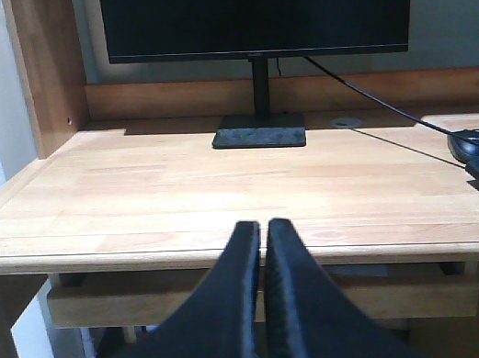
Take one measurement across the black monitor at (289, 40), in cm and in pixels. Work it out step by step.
Physical size ≈ 52.7 cm
Edge pixels: (106, 40), (407, 40)
Size in the image = 407 - 106 = 301 px
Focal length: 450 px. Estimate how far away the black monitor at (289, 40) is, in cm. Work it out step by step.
Distance = focal length × physical size / size in the image = 450 × 52.7 / 301 = 78.8 cm
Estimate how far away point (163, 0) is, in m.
0.782
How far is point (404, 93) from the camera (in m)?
0.987
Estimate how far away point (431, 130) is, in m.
0.856
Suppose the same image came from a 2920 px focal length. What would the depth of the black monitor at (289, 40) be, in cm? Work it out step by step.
Distance = focal length × physical size / size in the image = 2920 × 52.7 / 301 = 511.2 cm
